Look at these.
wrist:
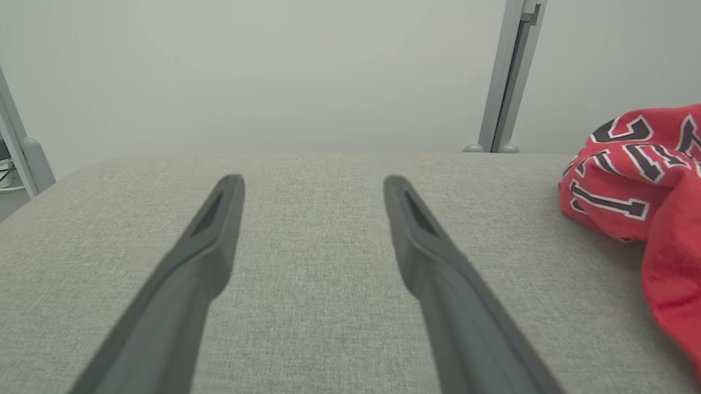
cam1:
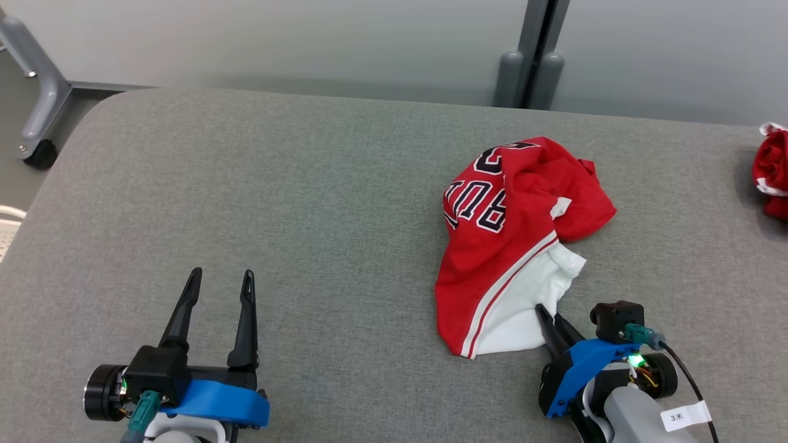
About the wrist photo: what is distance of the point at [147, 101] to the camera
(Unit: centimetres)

Roughly 68 cm from the viewpoint.

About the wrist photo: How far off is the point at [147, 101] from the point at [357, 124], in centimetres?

My estimate is 42 cm.

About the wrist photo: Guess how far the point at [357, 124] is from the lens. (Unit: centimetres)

71 cm or so.

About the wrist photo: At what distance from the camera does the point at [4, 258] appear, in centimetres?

Roughly 28 cm.

